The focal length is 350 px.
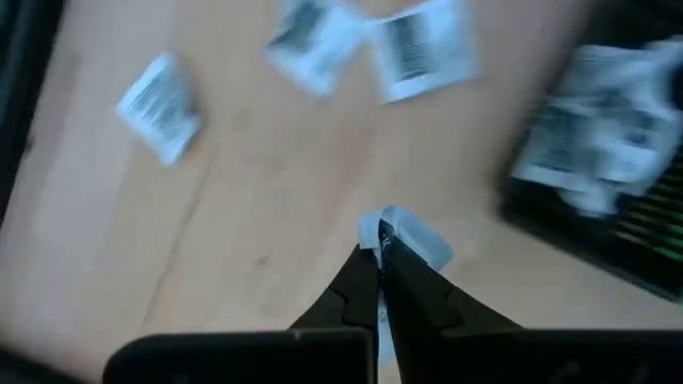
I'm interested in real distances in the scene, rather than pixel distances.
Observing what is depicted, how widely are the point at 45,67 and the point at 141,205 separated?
10.3 cm

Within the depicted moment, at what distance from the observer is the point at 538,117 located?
0.209 m

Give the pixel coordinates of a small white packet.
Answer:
(404, 235)

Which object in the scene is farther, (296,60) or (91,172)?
(91,172)

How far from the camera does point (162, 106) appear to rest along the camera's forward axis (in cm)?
21.2

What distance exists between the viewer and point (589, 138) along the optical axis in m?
0.189

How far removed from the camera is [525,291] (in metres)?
0.233

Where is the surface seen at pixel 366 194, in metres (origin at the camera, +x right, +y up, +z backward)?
(0.014, 0.001, -0.225)

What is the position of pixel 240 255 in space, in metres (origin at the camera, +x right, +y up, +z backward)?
(-0.071, -0.041, -0.237)

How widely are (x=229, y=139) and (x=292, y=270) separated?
97 mm

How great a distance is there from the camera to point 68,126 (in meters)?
0.225

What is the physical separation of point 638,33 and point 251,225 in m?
0.263

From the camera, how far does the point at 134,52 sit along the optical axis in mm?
214

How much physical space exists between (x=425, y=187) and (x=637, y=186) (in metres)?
0.119

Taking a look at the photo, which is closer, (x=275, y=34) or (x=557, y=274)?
(x=275, y=34)

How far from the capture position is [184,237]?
236mm

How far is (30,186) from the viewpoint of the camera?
23.4cm
